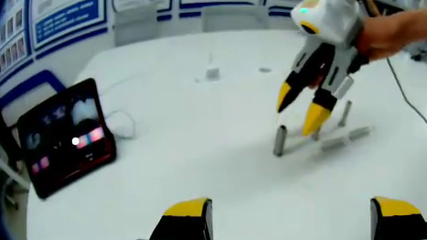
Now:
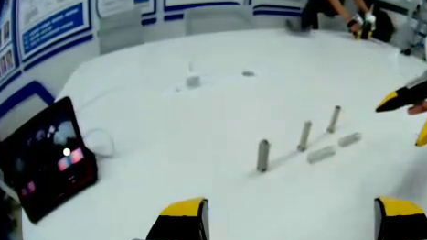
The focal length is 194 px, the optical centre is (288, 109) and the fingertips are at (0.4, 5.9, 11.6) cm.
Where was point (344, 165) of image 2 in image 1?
[353, 157]
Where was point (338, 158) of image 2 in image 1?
[349, 151]
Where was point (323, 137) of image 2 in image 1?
[335, 129]
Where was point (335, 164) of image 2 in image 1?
[345, 154]
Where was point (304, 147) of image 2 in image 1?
[318, 136]
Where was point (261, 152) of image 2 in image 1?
[279, 137]
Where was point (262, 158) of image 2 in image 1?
[279, 142]
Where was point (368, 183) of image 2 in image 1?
[375, 174]
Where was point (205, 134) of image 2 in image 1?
[223, 121]
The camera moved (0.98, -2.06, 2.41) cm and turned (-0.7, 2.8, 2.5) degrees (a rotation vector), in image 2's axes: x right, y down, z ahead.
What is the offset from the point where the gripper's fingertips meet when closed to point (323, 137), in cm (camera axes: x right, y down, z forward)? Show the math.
Same point in image 1: (335, 129)
Lens distortion: too large to triangulate
Depth by eye ≈ 36.8 cm
Right of the camera = (x − centre x) × depth ÷ focal length = (323 − 288) × 36.8 ÷ 194 = 6.6 cm
Down from the camera = (y − centre y) × depth ÷ focal length = (137 − 109) × 36.8 ÷ 194 = 5.3 cm
From the fingertips = (right, down, depth) − fingertips = (6.6, 5.3, 36.8) − (0.4, 5.9, 11.6) = (6.2, -0.6, 25.2) cm
Between the fingers? no
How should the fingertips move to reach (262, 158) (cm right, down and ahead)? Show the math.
Same point in image 1: (279, 142)
Lens distortion: small
Without the rotation = (279, 142) rotated by (0.7, -2.8, -2.5) degrees = (271, 140)
Shift in y = 140 − 158 = -18 px
Pixels from centre = 140 − 109 = 31 px
Depth = (focal length × move down − pixels from centre × move ahead) ÷ shift = (194 × (-2.06) − 31 × 2.41) ÷ (-18) = (-399.64 − 74.71) ÷ (-18) = -474.35 ÷ (-18) = 26.4 cm
Right of the camera = (x − centre x) × depth ÷ focal length = (262 − 288) × 26.4 ÷ 194 = -3.5 cm
Down from the camera = (y − centre y) × depth ÷ focal length = (158 − 109) × 26.4 ÷ 194 = 6.7 cm
From the fingertips = (right, down, depth) − fingertips = (-3.5, 6.7, 26.4) − (0.4, 5.9, 11.6) = (-3.9, 0.8, 14.8) cm
Between the fingers? no
